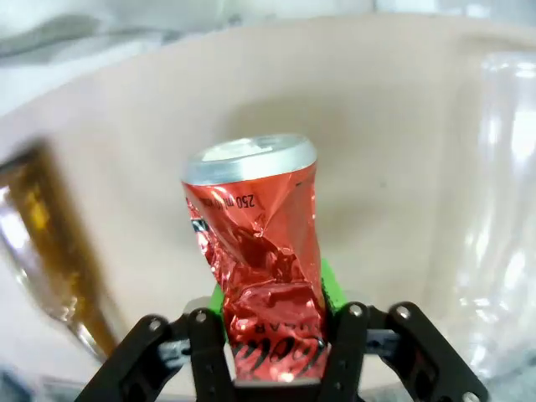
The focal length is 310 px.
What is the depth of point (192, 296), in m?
0.210
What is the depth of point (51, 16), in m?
0.128
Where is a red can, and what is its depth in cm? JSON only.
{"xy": [249, 186], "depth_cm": 9.6}
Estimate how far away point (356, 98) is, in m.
0.150
